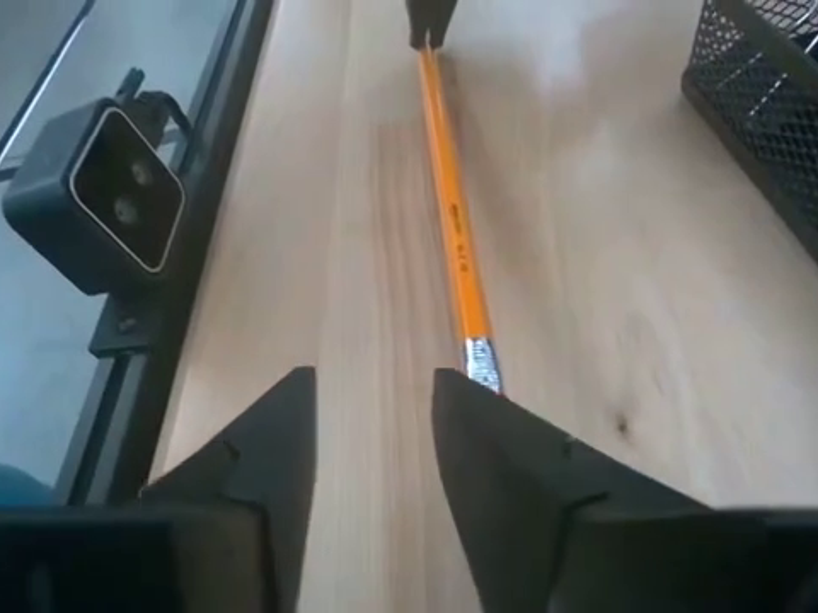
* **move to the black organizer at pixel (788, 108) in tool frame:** Right: 10.3 cm; up: 5.4 cm; forward: 4.8 cm
